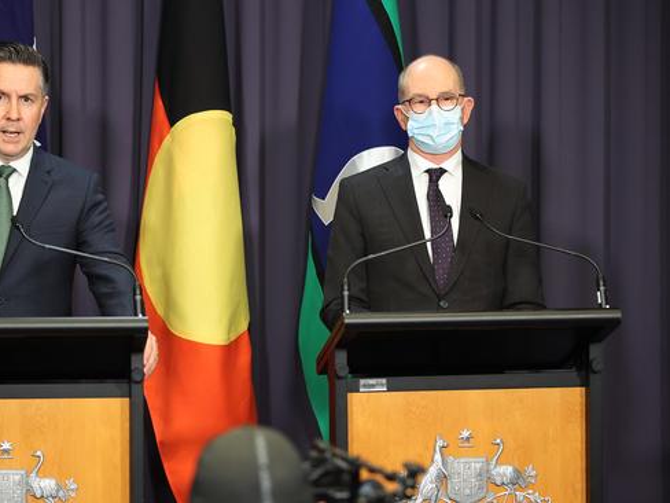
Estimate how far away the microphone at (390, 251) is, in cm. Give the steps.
Opposite edges: (342, 306), (452, 228)
Real size parallel to the image plane ≈ 35.2 cm
Size in pixels = sqrt((452 - 342)^2 + (306 - 228)^2) = 135 px
Focal length ≈ 2570 px
Distance from the camera = focal length * real size / size in pixels = 2570 * 35.2 / 135 = 670.1 cm
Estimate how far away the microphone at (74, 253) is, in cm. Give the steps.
Opposite edges: (14, 222), (143, 313)
Real size parallel to the image plane ≈ 41.5 cm
Size in pixels = sqrt((143 - 14)^2 + (313 - 222)^2) = 158 px
Distance from the camera = focal length * real size / size in pixels = 2570 * 41.5 / 158 = 675.0 cm
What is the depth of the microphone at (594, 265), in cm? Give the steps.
Opposite edges: (473, 211), (609, 307)
Real size parallel to the image plane ≈ 44.2 cm
Size in pixels = sqrt((609 - 473)^2 + (307 - 211)^2) = 166 px
Distance from the camera = focal length * real size / size in pixels = 2570 * 44.2 / 166 = 684.3 cm
